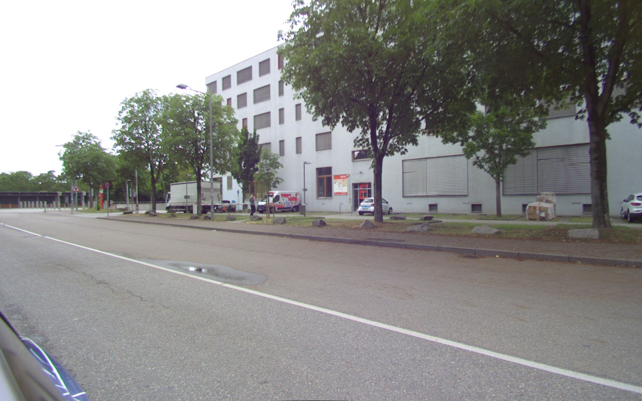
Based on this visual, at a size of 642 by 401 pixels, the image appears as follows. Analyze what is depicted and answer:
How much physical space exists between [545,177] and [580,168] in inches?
82.1

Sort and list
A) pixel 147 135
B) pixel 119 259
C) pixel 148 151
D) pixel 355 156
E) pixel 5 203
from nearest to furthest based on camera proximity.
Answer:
pixel 119 259 → pixel 147 135 → pixel 148 151 → pixel 355 156 → pixel 5 203

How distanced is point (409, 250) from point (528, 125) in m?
17.6

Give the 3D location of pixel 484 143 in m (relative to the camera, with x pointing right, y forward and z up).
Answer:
(10.93, 21.64, 3.52)

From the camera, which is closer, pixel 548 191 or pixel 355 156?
pixel 548 191

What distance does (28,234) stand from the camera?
17.8m

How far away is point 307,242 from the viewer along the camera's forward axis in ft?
39.0

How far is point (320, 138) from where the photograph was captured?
3788 cm

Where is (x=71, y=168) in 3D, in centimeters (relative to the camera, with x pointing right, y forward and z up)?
(-2951, 4026, 358)

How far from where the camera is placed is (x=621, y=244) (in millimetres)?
8760

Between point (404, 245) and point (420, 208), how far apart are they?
69.5 feet

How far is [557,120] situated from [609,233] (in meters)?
17.7

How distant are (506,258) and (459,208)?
2144 cm

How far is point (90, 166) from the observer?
40.1m

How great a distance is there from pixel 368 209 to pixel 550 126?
14515 millimetres

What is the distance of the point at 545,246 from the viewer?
348 inches

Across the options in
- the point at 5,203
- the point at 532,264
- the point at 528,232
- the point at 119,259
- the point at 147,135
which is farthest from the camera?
the point at 5,203

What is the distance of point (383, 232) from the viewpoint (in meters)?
13.3

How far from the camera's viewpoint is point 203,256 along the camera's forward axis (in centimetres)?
932

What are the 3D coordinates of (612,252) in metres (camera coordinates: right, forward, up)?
(6.86, 7.73, -1.19)

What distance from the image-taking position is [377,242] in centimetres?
1086

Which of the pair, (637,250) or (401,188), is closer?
(637,250)

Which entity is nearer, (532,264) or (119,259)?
(532,264)
